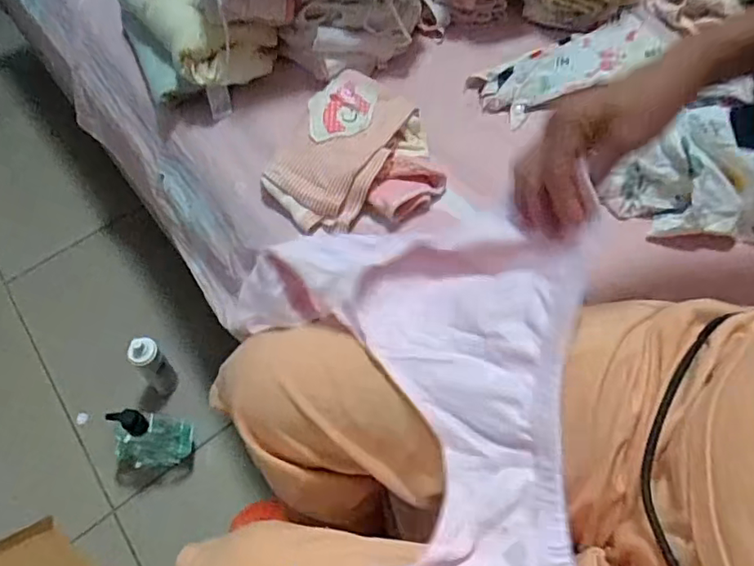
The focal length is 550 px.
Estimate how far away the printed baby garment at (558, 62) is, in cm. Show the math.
Opposite edges: (481, 107), (668, 29)
Physical size ≈ 23.2 cm
Size in pixels = √((668 - 481)² + (107 - 29)²) = 203 px
Distance = focal length × physical size / size in pixels = 550 × 23.2 / 203 = 62.9 cm
